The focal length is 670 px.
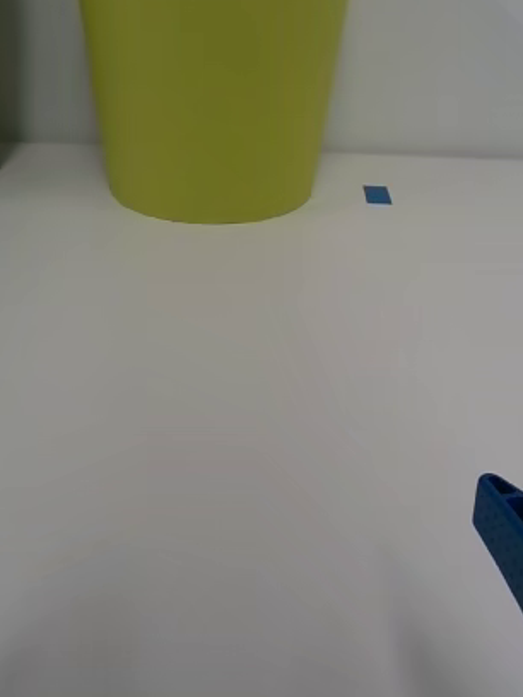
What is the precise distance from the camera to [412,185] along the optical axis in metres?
0.537

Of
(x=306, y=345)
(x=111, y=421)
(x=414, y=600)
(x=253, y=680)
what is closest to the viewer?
(x=253, y=680)

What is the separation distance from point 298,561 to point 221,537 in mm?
27

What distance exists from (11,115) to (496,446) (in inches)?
19.87

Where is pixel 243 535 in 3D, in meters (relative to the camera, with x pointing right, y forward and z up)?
(-0.006, 0.235, -0.064)

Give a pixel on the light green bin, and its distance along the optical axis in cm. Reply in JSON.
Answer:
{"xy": [214, 17], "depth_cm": 37.2}

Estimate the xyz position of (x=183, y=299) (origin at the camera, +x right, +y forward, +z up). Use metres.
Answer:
(-0.043, 0.366, 0.027)

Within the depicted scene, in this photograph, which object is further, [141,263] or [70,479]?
[141,263]

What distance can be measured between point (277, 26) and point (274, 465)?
264 mm

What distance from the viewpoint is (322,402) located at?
298 mm

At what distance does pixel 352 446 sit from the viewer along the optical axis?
0.905 feet

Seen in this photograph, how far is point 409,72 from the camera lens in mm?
565

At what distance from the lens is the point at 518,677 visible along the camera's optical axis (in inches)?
7.84

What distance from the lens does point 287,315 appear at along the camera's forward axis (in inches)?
14.17

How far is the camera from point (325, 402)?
0.978ft

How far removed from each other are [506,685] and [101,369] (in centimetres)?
20.1

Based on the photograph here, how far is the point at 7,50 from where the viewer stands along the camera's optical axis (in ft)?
1.795

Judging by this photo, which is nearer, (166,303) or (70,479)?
(70,479)
